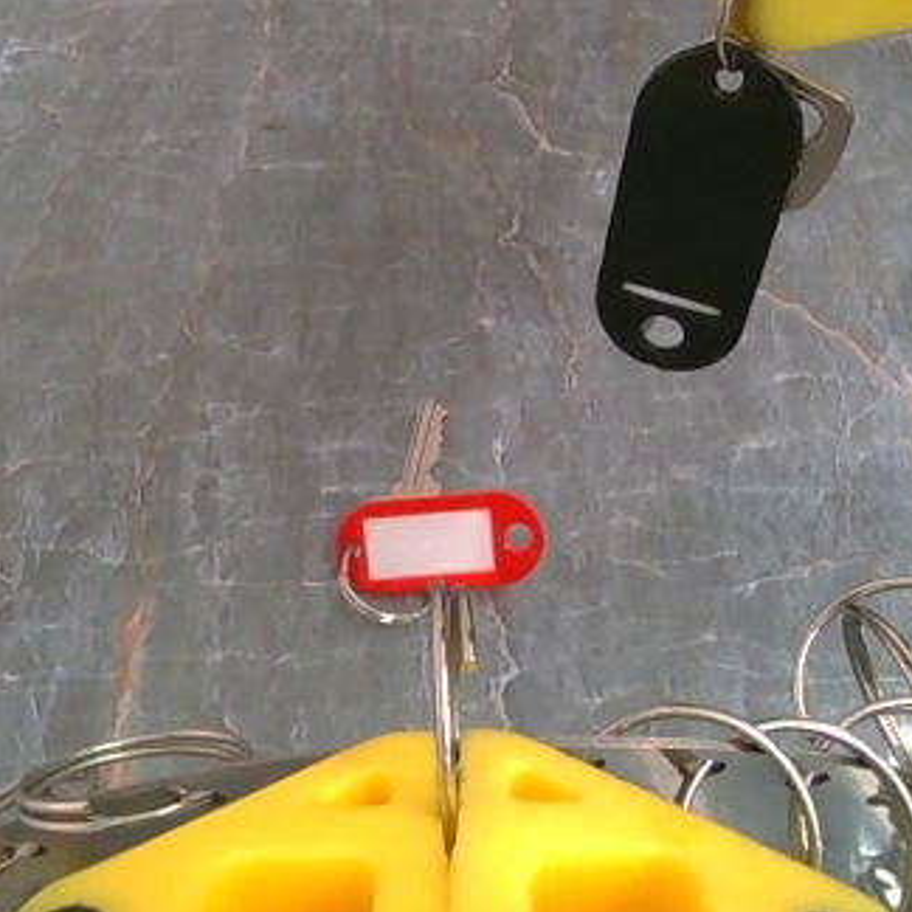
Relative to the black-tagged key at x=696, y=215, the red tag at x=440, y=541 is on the left in the image.
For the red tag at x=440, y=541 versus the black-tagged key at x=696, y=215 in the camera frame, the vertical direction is down.
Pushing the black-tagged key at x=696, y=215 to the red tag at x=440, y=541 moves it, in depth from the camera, farther
